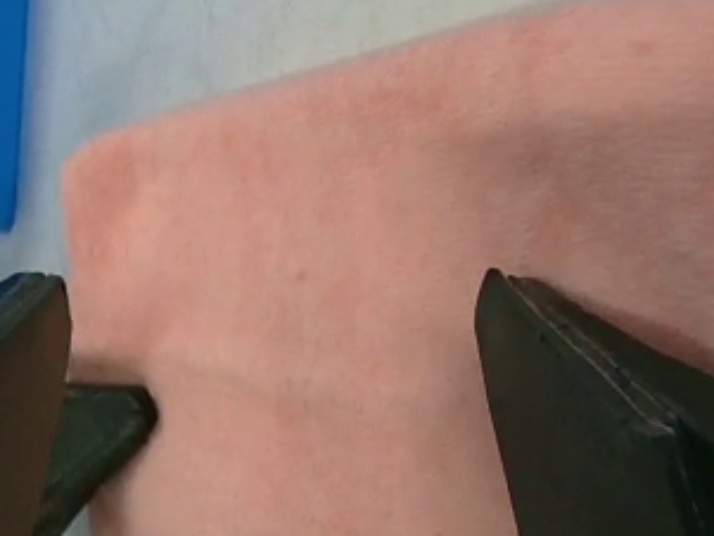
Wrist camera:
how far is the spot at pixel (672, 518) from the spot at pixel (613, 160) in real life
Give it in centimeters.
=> approximately 6.4 cm
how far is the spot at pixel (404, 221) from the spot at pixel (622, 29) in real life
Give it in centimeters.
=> approximately 6.4 cm
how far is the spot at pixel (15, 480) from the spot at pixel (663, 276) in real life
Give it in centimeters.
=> approximately 9.1 cm
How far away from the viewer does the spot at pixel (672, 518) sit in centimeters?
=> approximately 8.5 cm
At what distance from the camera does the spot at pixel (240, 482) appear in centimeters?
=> approximately 24.3 cm
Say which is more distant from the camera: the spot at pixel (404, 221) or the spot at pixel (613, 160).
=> the spot at pixel (404, 221)
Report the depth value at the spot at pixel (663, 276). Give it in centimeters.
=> approximately 13.2 cm
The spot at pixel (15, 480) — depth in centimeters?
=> approximately 12.4 cm
